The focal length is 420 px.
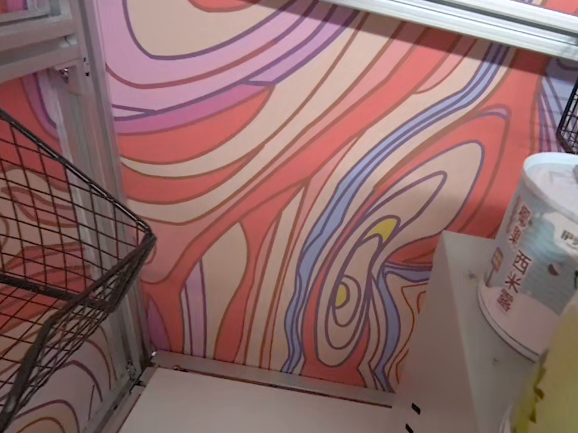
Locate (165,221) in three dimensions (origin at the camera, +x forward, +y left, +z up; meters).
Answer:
(0.543, 0.137, -0.008)

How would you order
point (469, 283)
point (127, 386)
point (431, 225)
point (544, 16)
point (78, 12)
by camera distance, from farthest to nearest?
point (127, 386) → point (431, 225) → point (78, 12) → point (544, 16) → point (469, 283)

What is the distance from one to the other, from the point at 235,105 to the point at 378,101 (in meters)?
0.143

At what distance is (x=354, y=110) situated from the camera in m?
0.431

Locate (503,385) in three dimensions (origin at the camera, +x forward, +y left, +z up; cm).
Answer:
(14.7, -8.4, -6.2)

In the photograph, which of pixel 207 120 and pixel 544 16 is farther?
pixel 207 120

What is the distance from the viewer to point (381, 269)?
0.504m

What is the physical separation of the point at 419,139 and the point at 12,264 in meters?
0.392

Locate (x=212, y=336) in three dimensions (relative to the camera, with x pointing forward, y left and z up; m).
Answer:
(0.609, 0.099, -0.157)

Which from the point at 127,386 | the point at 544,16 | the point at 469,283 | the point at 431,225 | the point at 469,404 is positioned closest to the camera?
the point at 469,404

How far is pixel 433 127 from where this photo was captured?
419mm

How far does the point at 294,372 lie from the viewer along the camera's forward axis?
607 millimetres

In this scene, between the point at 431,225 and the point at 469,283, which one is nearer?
the point at 469,283

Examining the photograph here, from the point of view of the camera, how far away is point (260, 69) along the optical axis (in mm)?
437

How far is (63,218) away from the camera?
487 mm

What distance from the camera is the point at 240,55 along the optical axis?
17.15 inches

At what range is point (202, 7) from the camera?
425 mm

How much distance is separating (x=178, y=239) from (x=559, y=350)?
0.493 m

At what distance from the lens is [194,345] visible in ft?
2.050

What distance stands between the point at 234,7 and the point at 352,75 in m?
0.116

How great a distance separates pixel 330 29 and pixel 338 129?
8.6 centimetres

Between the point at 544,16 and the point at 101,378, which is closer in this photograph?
the point at 544,16

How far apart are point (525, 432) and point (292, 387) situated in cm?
51.0
